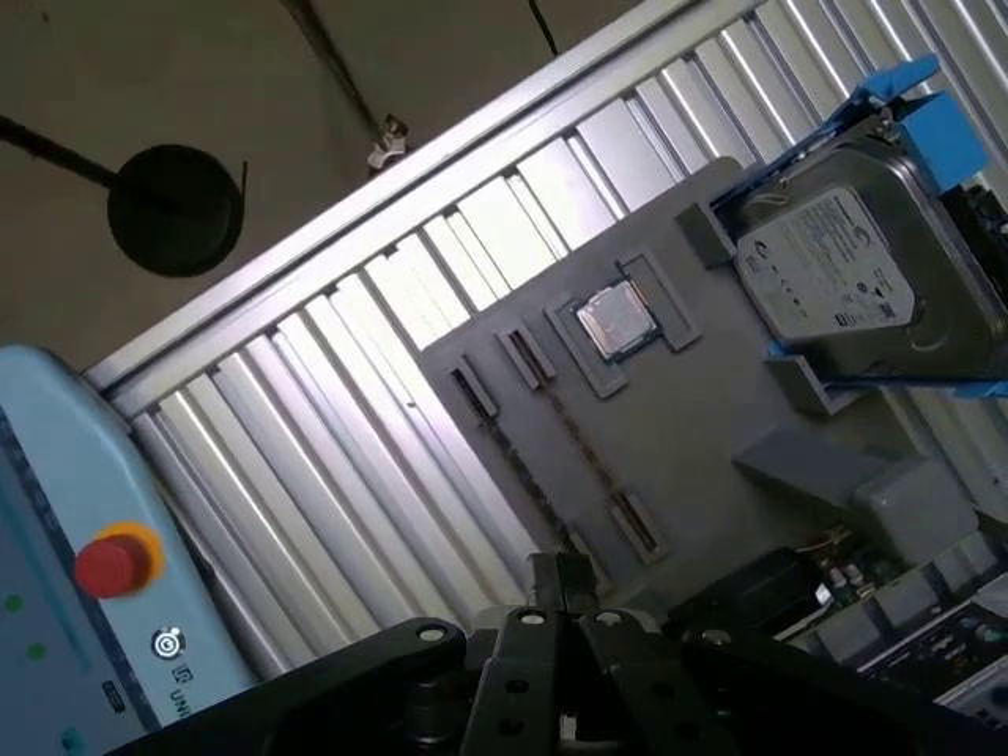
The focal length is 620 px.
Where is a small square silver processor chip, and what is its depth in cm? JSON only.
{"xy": [618, 322], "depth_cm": 32.8}
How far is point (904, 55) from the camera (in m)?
0.343
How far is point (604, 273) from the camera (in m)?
0.336
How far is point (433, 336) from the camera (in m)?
0.346
